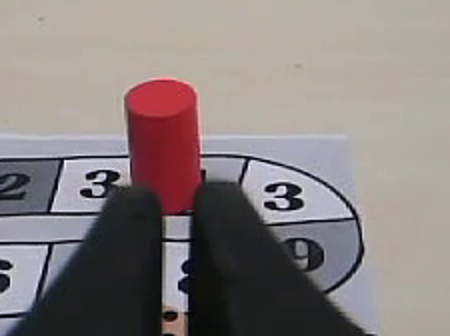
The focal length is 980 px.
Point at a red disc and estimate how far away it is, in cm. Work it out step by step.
Location: (161, 107)
Opposite edges: (159, 81), (168, 212)
Size in pixels = sqrt((168 - 159)**2 + (212 - 81)**2) = 131 px
True size ~ 6.1 cm
Depth = focal length * true size / size in pixels = 980 * 6.1 / 131 = 45.6 cm
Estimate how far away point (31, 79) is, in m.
0.584
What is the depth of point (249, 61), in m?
0.589
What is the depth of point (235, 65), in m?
0.588
